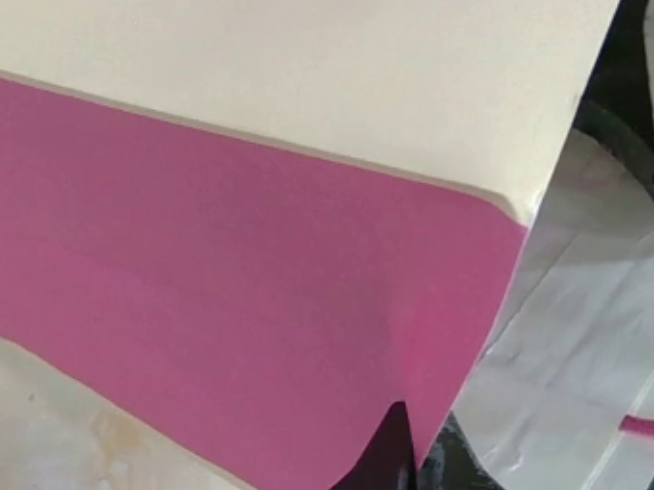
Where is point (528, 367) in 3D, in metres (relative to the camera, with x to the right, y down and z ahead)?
(0.050, 0.030, 0.200)

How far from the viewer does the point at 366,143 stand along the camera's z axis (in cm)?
10.4

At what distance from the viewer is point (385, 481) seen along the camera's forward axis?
10.1 centimetres

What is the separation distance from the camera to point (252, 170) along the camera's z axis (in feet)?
0.38

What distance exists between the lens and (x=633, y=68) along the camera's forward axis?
0.721 ft

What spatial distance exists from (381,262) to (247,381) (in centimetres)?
6.0

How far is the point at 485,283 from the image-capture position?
102 millimetres

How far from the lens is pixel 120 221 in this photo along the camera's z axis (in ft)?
0.49

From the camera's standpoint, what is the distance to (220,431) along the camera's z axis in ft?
0.61

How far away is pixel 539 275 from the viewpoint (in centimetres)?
21.7

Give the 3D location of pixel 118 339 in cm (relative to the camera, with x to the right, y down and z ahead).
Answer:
(-4.6, 2.1, 19.0)

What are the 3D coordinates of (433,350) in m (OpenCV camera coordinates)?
(0.015, 0.015, 0.117)

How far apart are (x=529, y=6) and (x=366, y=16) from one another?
0.02 m

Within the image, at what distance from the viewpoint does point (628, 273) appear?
0.21 m

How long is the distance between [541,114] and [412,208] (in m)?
0.02

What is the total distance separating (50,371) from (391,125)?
25.2 cm

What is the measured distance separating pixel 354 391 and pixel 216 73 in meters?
0.06
